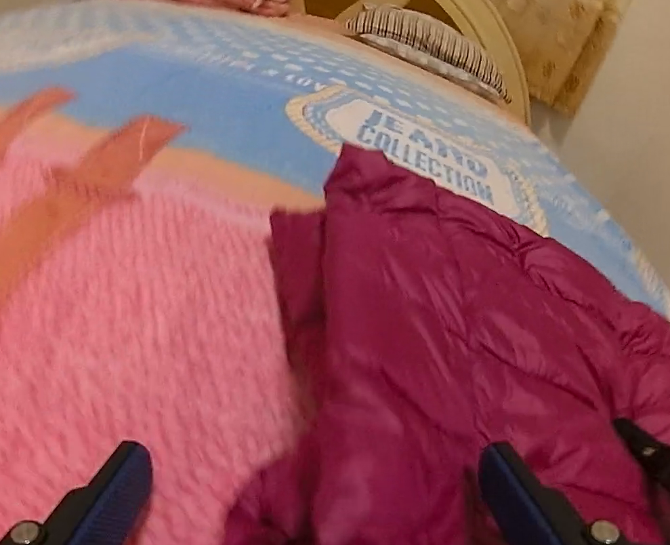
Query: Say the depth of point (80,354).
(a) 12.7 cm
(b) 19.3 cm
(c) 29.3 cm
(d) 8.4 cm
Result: a
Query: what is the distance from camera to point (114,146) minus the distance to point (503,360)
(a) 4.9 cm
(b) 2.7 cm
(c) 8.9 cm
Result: c
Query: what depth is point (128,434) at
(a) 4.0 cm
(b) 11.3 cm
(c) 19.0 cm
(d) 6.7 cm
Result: b
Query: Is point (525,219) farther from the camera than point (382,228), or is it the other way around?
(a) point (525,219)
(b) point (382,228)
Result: a
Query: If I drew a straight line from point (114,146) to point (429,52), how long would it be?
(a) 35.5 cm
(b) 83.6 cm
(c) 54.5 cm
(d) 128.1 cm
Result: d
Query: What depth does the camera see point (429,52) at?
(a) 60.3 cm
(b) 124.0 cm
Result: b
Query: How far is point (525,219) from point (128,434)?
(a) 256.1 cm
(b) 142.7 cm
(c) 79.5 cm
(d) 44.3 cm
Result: d
